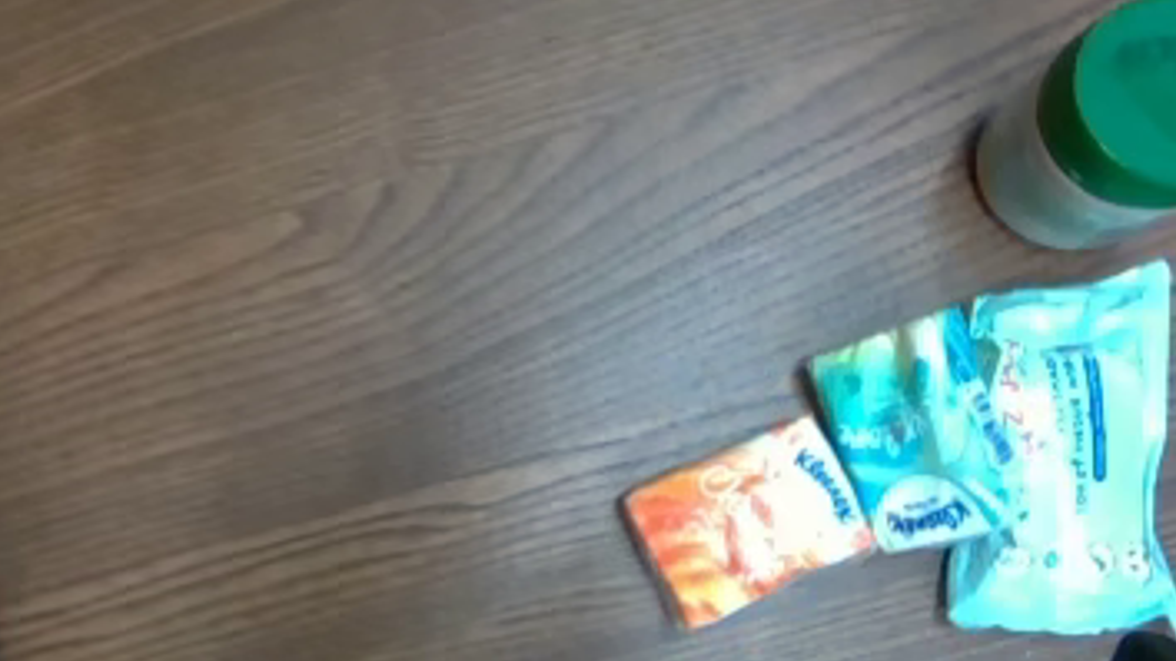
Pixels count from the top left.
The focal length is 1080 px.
To set a cup down right next to the jar located at [1151, 117], which side of the image should it go on, right or left? Right.
On a mirror-reversed display of this view, which side of the orange packet located at [752, 516] would the jar located at [1151, 117] show up on, left or right? Left.
